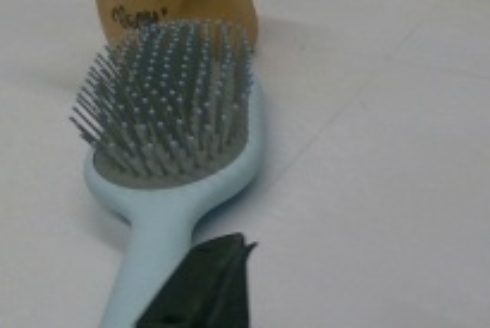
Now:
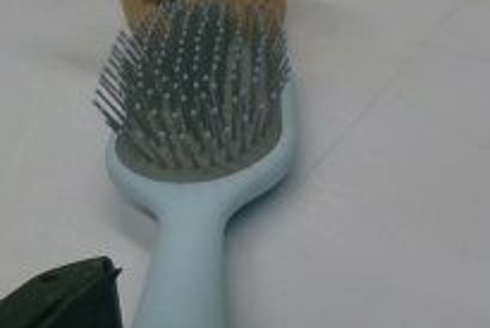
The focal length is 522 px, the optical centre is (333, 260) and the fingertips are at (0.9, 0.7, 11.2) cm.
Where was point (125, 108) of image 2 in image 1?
[101, 124]
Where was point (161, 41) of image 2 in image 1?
[134, 61]
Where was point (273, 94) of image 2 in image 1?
[235, 106]
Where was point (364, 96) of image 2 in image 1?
[330, 108]
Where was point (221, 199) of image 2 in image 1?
[188, 204]
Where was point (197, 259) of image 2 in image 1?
[164, 260]
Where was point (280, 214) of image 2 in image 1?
[247, 217]
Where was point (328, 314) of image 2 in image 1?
[287, 306]
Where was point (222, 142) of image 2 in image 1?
[190, 151]
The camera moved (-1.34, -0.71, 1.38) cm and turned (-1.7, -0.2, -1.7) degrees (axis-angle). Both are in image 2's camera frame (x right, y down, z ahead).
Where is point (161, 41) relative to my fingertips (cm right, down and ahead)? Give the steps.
Match in image 1: (134, 61)
Lens distortion: small
Without the rotation = (134, 61) rotated by (1.7, 0.2, 1.7) degrees = (140, 37)
Disparity in x = 140 - 161 = -21 px
Pixels from centre = 140 - 333 = -193 px
Depth = (focal length * move right - pixels from centre * move ahead) / disparity = (522 * (-1.34) - (-193) * 1.38) / (-21) = (-699.48 - (-266.34)) / (-21) = -433.14 / (-21) = 20.6 cm
Right of the camera = (x - centre x) * depth / focal length = (161 - 333) * 20.6 / 522 = -6.8 cm
Down from the camera = (y - centre y) * depth / focal length = (41 - 260) * 20.6 / 522 = -8.6 cm
From the fingertips = (right, down, depth) - fingertips = (-6.8, -8.6, 20.6) - (0.9, 0.7, 11.2) = (-7.7, -9.3, 9.4) cm
Between the fingers? no
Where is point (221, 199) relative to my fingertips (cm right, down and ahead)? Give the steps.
Match in image 1: (188, 204)
Lens distortion: small
Without the rotation = (188, 204) rotated by (1.7, 0.2, 1.7) degrees = (191, 184)
Disparity in x = 191 - 221 = -30 px
Pixels from centre = 191 - 333 = -142 px
Depth = (focal length * move right - pixels from centre * move ahead) / disparity = (522 * (-1.34) - (-142) * 1.38) / (-30) = (-699.48 - (-195.96)) / (-30) = -503.52 / (-30) = 16.8 cm
Right of the camera = (x - centre x) * depth / focal length = (221 - 333) * 16.8 / 522 = -3.6 cm
Down from the camera = (y - centre y) * depth / focal length = (199 - 260) * 16.8 / 522 = -2.0 cm
From the fingertips = (right, down, depth) - fingertips = (-3.6, -2.0, 16.8) - (0.9, 0.7, 11.2) = (-4.5, -2.7, 5.6) cm
Between the fingers? no
